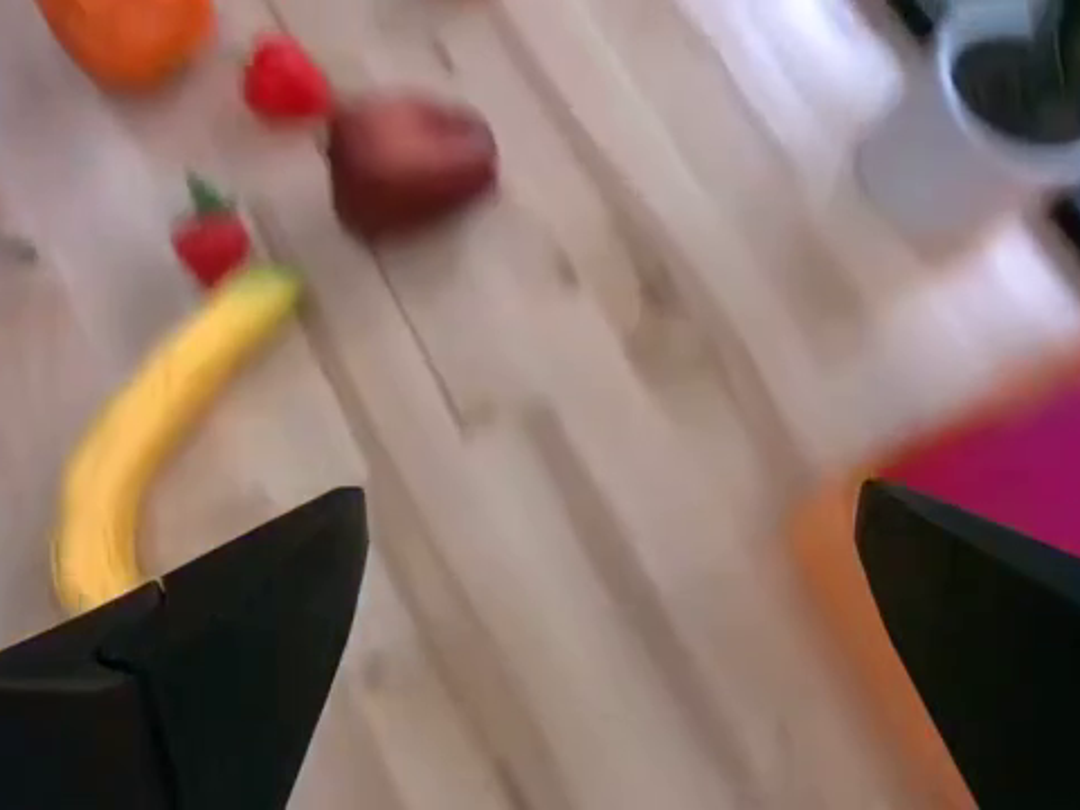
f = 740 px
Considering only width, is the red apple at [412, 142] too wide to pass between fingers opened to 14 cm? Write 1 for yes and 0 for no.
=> 0
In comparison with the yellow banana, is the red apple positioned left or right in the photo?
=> Right.
